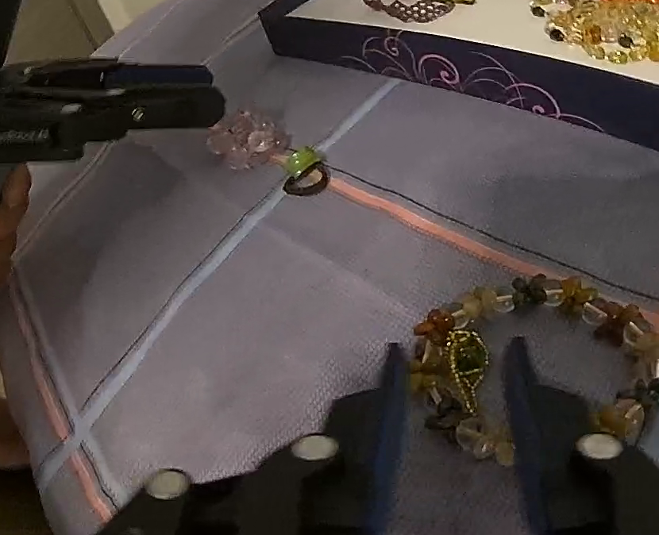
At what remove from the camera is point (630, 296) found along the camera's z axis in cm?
12.7

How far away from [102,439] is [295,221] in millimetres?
120

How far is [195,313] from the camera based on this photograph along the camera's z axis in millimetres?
190

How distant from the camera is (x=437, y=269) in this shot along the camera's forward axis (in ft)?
0.527

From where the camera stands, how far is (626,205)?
0.146 m

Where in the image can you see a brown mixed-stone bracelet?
[560, 314]

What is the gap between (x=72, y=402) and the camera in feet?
0.614

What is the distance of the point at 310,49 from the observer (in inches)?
10.61

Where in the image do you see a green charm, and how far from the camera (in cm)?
(466,363), 13.2 cm

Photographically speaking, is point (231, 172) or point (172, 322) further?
point (231, 172)

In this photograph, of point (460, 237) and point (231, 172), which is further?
point (231, 172)

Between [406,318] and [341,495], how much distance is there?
87 mm

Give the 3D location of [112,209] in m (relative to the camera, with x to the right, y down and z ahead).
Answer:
(-0.126, -0.030, 0.259)

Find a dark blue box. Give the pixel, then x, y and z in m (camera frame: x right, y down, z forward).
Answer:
(529,93), at (0.081, -0.073, 0.181)

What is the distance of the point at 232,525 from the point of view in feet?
0.233

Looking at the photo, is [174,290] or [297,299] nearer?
[297,299]

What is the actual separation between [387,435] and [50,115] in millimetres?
155

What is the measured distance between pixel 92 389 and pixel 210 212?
0.317 feet

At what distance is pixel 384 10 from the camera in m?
0.280

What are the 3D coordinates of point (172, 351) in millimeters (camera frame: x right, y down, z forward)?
(-62, 32, 182)
